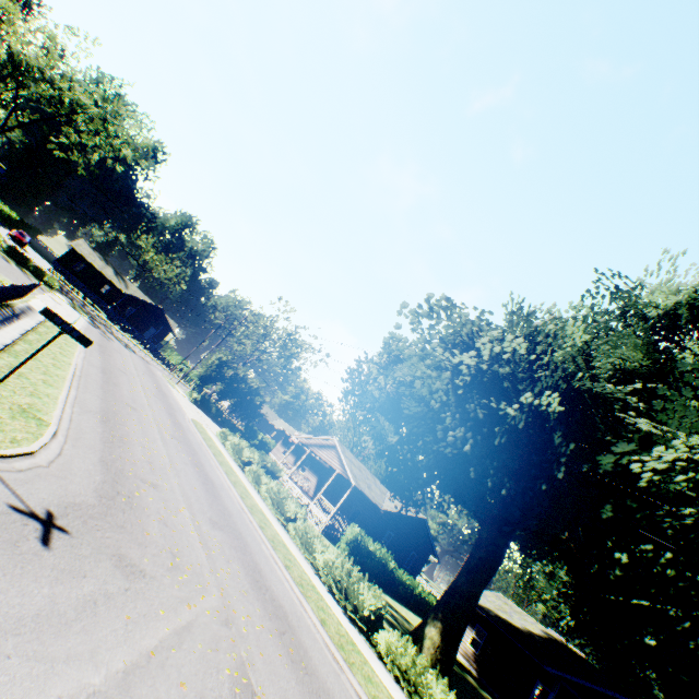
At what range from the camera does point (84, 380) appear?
1480 centimetres

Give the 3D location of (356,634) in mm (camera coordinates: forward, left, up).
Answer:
(12664, -257, -10309)

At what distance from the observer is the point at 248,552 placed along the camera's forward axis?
11.9 metres

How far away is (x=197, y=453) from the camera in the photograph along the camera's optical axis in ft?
62.0

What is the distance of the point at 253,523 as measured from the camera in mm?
15266

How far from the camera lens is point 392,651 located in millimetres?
12344

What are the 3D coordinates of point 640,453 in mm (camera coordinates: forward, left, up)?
(12203, -10163, -3642)

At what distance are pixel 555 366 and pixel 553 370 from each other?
21 centimetres

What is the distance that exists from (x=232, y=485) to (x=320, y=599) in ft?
24.6

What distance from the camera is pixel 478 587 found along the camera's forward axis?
16688mm

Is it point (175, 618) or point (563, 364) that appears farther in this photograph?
point (563, 364)

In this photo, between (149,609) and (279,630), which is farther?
(279,630)

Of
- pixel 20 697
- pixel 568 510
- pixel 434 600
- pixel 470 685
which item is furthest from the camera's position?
pixel 434 600

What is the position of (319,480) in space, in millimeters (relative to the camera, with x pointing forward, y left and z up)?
(38375, 3298, -14331)

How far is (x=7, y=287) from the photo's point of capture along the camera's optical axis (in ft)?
40.9

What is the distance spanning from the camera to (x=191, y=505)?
11.6 m

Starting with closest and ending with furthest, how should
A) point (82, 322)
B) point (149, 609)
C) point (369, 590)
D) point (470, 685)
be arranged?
point (149, 609), point (369, 590), point (470, 685), point (82, 322)

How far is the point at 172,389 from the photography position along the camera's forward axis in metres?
35.3

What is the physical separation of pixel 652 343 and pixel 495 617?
2237cm

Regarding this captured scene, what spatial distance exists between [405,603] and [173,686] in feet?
98.3

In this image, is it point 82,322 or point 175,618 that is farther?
point 82,322

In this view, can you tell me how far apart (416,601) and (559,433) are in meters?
25.8

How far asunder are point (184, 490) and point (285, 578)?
477 centimetres
